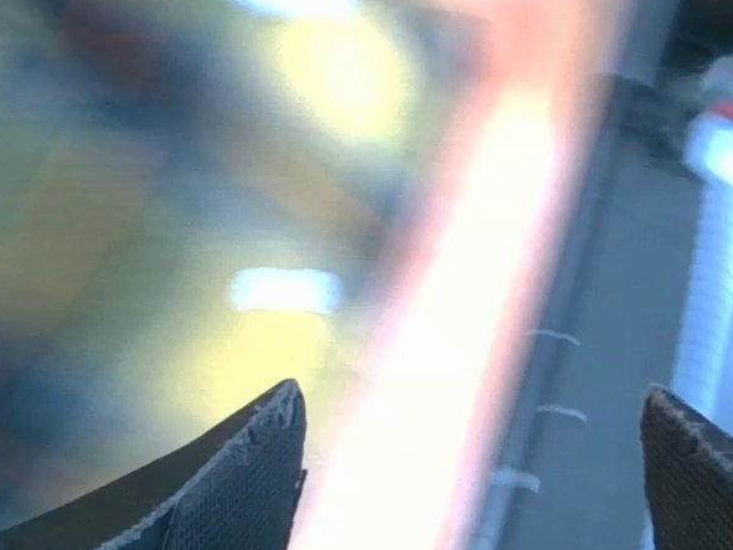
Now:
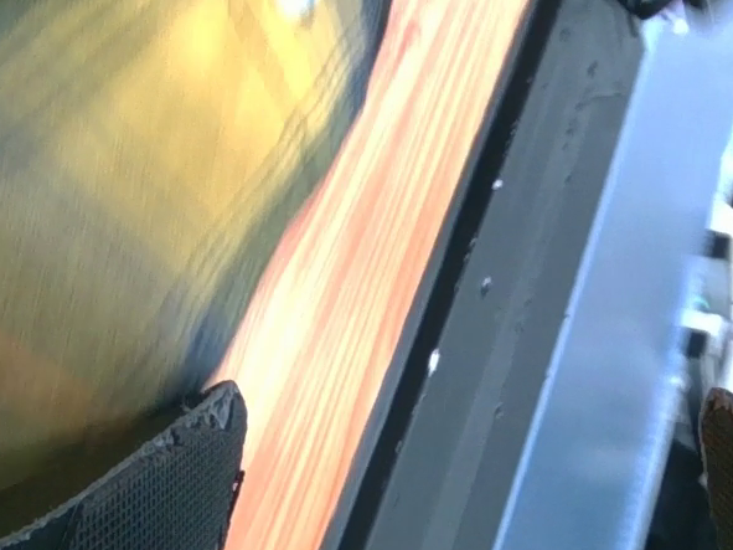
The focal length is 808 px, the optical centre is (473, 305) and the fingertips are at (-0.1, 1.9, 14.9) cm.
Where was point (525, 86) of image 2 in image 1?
[590, 271]
